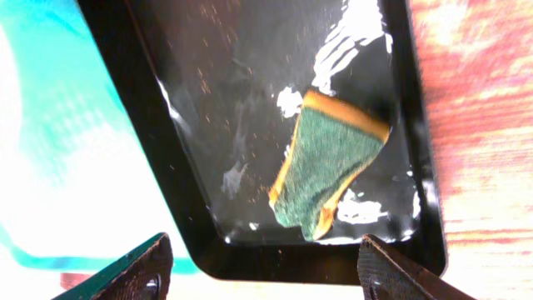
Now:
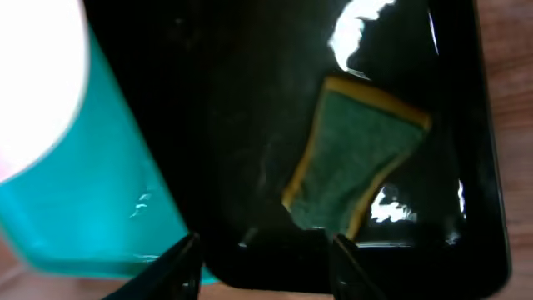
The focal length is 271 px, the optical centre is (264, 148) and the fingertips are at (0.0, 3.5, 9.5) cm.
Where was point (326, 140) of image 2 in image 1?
[302, 148]
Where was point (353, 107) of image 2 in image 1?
[325, 120]
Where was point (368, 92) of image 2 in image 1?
[338, 108]
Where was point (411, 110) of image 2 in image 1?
[373, 124]
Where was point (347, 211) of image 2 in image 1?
[318, 210]
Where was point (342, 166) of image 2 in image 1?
[316, 170]
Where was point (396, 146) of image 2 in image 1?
[360, 155]
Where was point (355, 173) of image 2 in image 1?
[326, 177]
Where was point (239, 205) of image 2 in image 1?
[225, 203]
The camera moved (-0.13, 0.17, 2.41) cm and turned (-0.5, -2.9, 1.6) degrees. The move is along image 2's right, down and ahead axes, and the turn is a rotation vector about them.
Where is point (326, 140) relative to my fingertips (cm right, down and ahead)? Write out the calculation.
Match in image 1: (302, 148)
Lens distortion: small
Corrected for the turn = (302, 148) rotated by (0.5, 2.9, -1.6) degrees = (316, 144)
Disparity in x = 316 − 326 = -10 px
Pixels from centre = 316 − 264 = 52 px
Depth = (focal length × move right − pixels from centre × move ahead) ÷ disparity = (271 × (-0.13) − 52 × 2.41) ÷ (-10) = (-35.23 − 125.32) ÷ (-10) = -160.55 ÷ (-10) = 16.1 cm
Right of the camera = (x − centre x) × depth ÷ focal length = (326 − 264) × 16.1 ÷ 271 = 3.7 cm
Down from the camera = (y − centre y) × depth ÷ focal length = (140 − 148) × 16.1 ÷ 271 = -0.5 cm
Offset = (right, down, depth) − fingertips = (3.7, -0.5, 16.1) − (0.0, 3.5, 9.5) = (3.7, -4.0, 6.6) cm
Would the fingertips close on that exact spot? no
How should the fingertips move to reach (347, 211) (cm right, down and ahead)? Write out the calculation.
Match in image 1: (318, 210)
Lens distortion: small
Corrected for the turn = (318, 210) rotated by (0.5, 2.9, -1.6) degrees = (334, 206)
Disparity in x = 334 − 347 = -13 px
Pixels from centre = 334 − 264 = 70 px
Depth = (focal length × move right − pixels from centre × move ahead) ÷ disparity = (271 × (-0.13) − 70 × 2.41) ÷ (-13) = (-35.23 − 168.7) ÷ (-13) = -203.93 ÷ (-13) = 15.7 cm
Right of the camera = (x − centre x) × depth ÷ focal length = (347 − 264) × 15.7 ÷ 271 = 4.8 cm
Down from the camera = (y − centre y) × depth ÷ focal length = (211 − 148) × 15.7 ÷ 271 = 3.6 cm
Offset = (right, down, depth) − fingertips = (4.8, 3.6, 15.7) − (0.0, 3.5, 9.5) = (4.8, 0.1, 6.2) cm
Would the fingertips close on that exact spot? no
